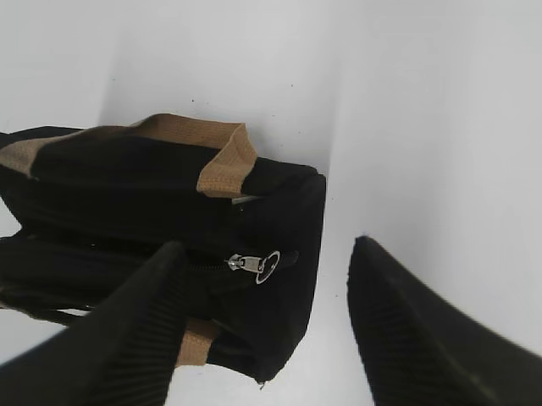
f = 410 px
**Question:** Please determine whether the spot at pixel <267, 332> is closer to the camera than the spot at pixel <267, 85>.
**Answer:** yes

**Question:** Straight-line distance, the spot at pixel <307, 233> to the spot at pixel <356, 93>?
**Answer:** 14.7 cm

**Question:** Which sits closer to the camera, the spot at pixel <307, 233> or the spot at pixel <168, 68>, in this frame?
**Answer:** the spot at pixel <307, 233>

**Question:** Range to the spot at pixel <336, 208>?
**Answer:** 39.3 cm

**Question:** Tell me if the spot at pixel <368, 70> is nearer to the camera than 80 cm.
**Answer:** yes

